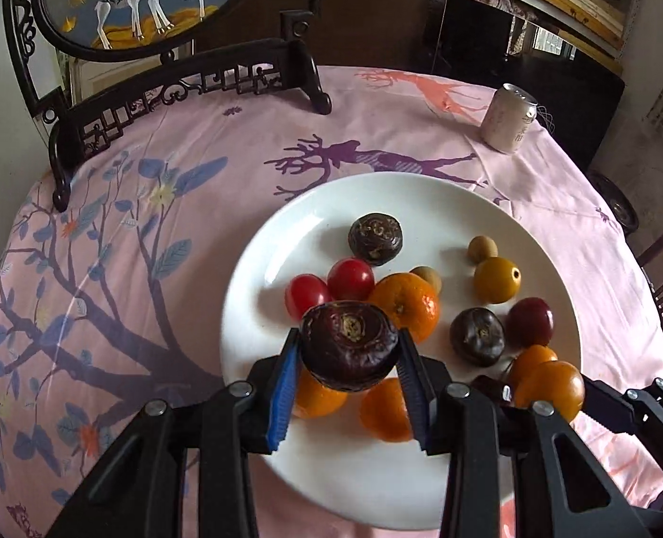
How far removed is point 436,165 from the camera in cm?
29.0

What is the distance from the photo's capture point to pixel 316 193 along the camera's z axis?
21.2 cm

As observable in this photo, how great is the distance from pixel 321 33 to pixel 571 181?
88.8cm

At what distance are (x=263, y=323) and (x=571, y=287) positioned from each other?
282mm

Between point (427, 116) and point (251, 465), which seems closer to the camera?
point (251, 465)

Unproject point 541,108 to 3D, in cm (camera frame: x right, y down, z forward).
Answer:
(83.0, -64.3, 80.9)

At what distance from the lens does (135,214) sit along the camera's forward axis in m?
0.24

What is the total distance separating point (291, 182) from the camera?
0.26 meters

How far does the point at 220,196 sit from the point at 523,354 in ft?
0.89

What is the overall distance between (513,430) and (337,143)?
306 millimetres

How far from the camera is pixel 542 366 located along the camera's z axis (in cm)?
10.5

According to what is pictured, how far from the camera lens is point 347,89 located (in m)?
0.39

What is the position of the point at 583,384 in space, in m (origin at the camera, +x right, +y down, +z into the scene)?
(0.118, 0.057, 0.091)

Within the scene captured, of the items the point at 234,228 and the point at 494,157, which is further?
the point at 494,157

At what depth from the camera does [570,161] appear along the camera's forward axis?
337 mm

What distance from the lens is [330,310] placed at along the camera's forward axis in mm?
118

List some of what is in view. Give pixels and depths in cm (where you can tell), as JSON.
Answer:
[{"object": "white plate", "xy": [272, 243], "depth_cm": 19.2}, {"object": "dark brown water chestnut", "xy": [349, 345]}]

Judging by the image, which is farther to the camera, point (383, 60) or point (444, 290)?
point (383, 60)
